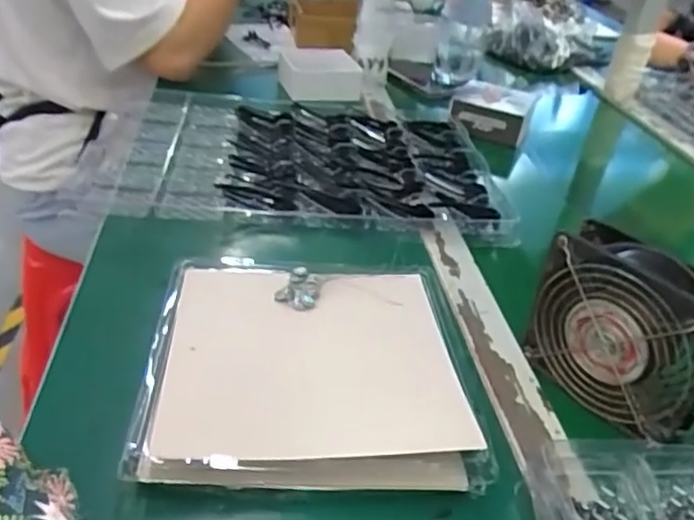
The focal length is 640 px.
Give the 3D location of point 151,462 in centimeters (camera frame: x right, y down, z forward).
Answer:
(-10.5, 10.8, 33.9)

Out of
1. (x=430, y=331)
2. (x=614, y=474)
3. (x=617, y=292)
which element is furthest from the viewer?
(x=430, y=331)

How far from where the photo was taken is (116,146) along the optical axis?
712mm

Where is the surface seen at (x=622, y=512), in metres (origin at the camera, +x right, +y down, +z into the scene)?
(0.152, 0.140, 0.355)

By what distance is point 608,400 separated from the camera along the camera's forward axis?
448mm

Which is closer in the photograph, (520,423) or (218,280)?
(520,423)

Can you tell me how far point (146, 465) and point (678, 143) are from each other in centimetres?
97.9

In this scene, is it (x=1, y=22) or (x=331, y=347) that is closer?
(x=331, y=347)

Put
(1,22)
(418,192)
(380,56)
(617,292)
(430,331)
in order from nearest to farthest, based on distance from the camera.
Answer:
(617,292), (430,331), (418,192), (1,22), (380,56)

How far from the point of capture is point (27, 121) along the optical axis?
1.04 m

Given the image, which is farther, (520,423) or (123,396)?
(123,396)

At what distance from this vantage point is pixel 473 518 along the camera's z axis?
367 mm

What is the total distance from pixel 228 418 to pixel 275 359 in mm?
61

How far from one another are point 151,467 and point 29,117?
35.40 inches

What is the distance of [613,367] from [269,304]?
24.8 cm

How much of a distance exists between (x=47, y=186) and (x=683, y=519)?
0.98 m

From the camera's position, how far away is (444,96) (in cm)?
109.0

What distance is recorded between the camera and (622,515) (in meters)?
0.35

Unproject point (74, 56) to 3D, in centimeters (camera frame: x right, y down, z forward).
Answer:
(-40.9, -30.5, 95.0)

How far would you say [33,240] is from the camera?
1101mm

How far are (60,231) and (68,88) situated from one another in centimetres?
23.4

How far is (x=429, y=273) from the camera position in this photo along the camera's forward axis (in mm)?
539

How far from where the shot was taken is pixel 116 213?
0.59 metres
